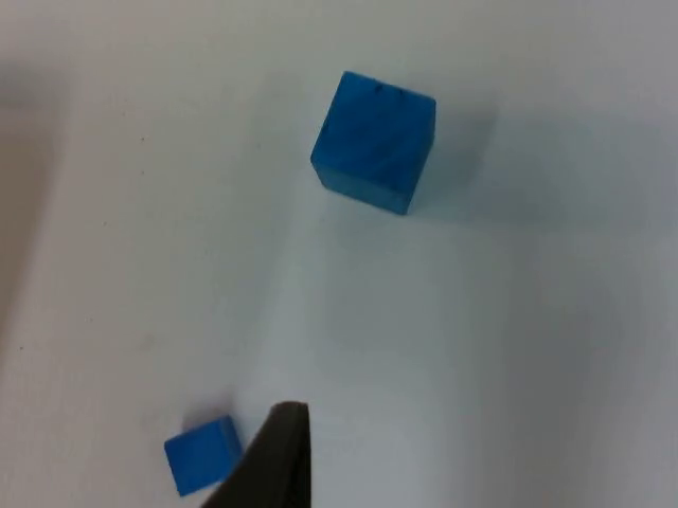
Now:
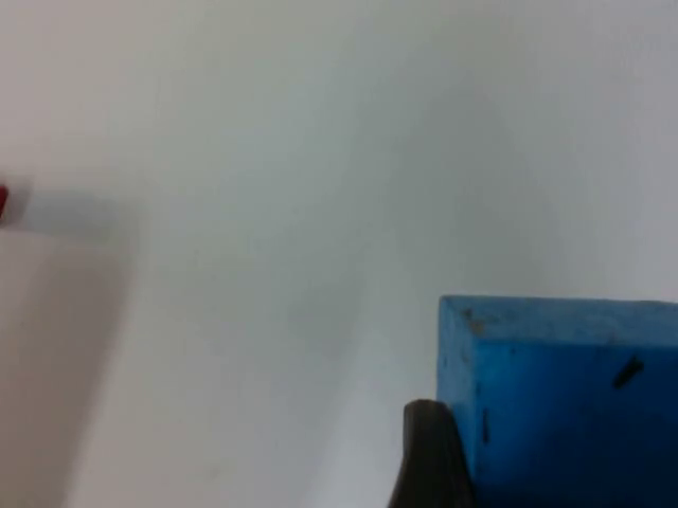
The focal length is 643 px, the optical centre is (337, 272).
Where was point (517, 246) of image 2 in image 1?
[464, 76]
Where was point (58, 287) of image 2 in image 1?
out of view
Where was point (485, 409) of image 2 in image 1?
moved
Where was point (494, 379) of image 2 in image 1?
moved
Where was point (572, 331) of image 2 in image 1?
on the gripper
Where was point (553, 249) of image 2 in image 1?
[503, 76]
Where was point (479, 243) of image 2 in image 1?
[422, 77]
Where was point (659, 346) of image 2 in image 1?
on the gripper
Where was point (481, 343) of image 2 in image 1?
moved
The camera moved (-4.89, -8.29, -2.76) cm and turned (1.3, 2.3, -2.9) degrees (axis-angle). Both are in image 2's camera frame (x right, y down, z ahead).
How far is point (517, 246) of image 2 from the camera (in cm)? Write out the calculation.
Same point in image 1: (464, 76)
Lens distortion: small
Without the rotation = (464, 76) rotated by (-1.3, -2.3, 2.9) degrees = (446, 99)
Disparity in y = 99 − 246 = -147 px
Pixels from centre = 99 − 272 = -173 px
Depth = (focal length × move down − pixels from centre × move ahead) / disparity = (643 × (-8.29) − (-173) × (-2.76)) / (-147) = (-5330.47 − 477.48) / (-147) = -5807.95 / (-147) = 39.5 cm
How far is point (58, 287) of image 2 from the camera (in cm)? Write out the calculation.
Same point in image 1: out of view, so can't triangulate
Depth by eye ≈ 41.5 cm
